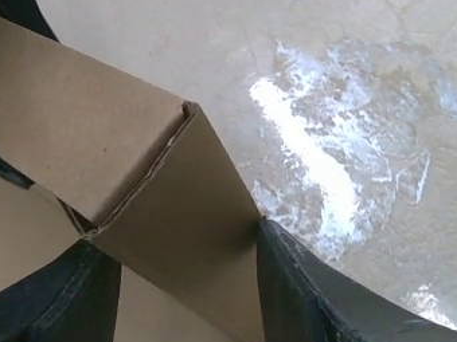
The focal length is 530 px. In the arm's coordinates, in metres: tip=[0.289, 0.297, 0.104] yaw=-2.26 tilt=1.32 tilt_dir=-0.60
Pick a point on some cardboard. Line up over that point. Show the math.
Cardboard: at (132, 154)
Where the gripper would land: (187, 229)
Offset right in the image ≈ 0.008 m (measured in the arm's xy plane; from this camera angle, the point appears left of the landing spot)
Offset up in the image ≈ -0.003 m
Image right, in the arm's axes = (cos(yaw), sin(yaw)) = (cos(-2.26), sin(-2.26)) = (-0.636, -0.772)
Image up, in the arm's axes = (-sin(yaw), cos(yaw)) = (0.772, -0.636)
Move = offset right * image right + offset up * image up = 0.008 * (-0.636, -0.772) + (-0.003) * (0.772, -0.636) = (-0.007, -0.004) m
Target = tip + move = (0.289, 0.297) + (-0.007, -0.004) = (0.282, 0.293) m
Distance to move = sqrt((-0.007)^2 + (-0.004)^2) = 0.008 m
Lined up to begin with (within 0.02 m)? 0.008 < 0.02, so yes
